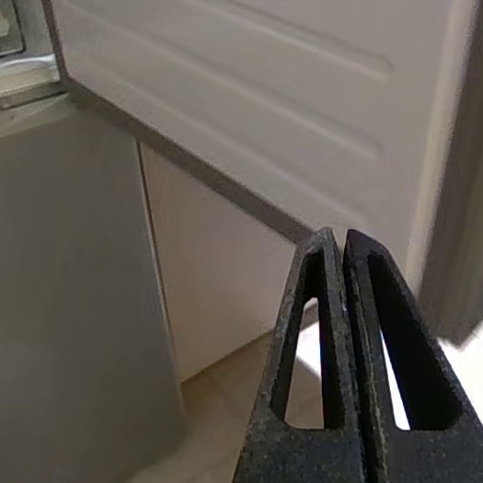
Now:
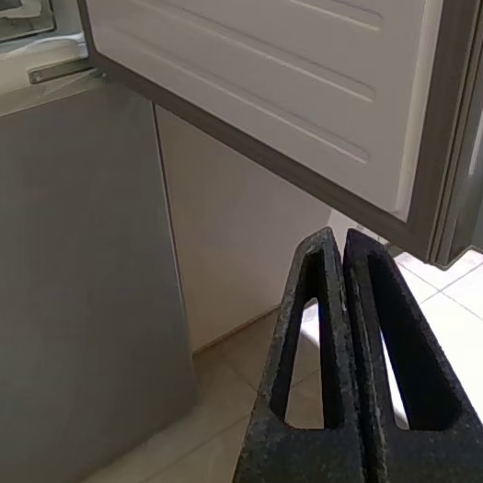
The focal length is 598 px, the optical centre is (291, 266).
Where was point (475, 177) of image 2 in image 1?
out of view
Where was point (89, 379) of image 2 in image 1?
[69, 419]
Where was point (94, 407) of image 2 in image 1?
[75, 447]
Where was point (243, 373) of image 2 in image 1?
[235, 403]
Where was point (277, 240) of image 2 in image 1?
[270, 262]
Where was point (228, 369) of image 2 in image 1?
[219, 398]
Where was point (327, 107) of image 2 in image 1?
[325, 158]
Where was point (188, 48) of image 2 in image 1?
[167, 81]
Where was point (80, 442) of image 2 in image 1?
out of view
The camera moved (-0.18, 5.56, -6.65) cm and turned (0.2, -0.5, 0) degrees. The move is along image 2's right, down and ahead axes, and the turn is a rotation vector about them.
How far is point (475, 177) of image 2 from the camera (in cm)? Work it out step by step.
Same point in image 1: out of view, so can't triangulate
Estimated depth ≈ 46.0 cm
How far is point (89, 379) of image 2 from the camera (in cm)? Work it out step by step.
Same point in image 1: (69, 419)
Lens distortion: small
Corrected for the turn = (69, 419) rotated by (-0.2, 0.5, 0) degrees = (75, 421)
Parallax in y = 421 - 379 = 42 px
Pixels from centre = 421 - 266 = 155 px
Depth = (focal length × move down - pixels from centre × move ahead) / parallax = (598 × 5.56 - 155 × (-6.65)) / 42 = (3324.88 - (-1030.75)) / 42 = 4355.63 / 42 = 103.7 cm
